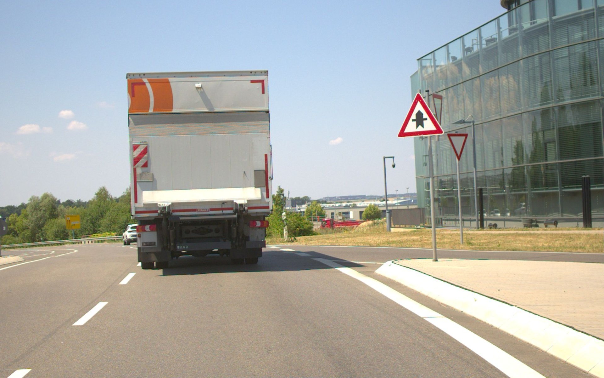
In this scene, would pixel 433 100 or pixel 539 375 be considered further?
pixel 433 100

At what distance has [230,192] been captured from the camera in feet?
62.0

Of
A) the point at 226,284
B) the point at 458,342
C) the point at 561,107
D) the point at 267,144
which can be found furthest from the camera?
the point at 561,107

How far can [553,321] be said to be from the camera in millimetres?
10142

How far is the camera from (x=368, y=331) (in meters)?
10.9

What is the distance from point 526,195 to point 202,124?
30197 millimetres

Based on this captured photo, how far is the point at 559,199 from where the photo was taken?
44.3 m

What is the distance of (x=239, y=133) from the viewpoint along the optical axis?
1891 centimetres

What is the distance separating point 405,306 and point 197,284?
5.16 metres

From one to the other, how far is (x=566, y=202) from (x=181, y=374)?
36.9m

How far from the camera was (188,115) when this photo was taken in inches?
740

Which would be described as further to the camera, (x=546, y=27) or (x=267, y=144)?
(x=546, y=27)

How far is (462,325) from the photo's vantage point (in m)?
11.2

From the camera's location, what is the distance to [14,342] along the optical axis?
1091 cm

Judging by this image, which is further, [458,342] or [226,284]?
[226,284]

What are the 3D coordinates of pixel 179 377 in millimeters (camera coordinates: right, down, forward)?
(-962, 1522, 8581)

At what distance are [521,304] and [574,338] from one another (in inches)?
104

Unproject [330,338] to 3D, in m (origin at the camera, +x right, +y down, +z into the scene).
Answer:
(0.30, 1.49, 10.56)

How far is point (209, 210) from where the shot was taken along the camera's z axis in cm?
1887

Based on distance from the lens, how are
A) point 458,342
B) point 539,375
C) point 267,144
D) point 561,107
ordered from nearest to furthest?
point 539,375
point 458,342
point 267,144
point 561,107

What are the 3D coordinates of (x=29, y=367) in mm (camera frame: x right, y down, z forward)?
(-2327, 1554, 9281)

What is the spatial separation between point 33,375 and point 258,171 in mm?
10458

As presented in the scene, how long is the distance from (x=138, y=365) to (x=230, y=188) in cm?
977
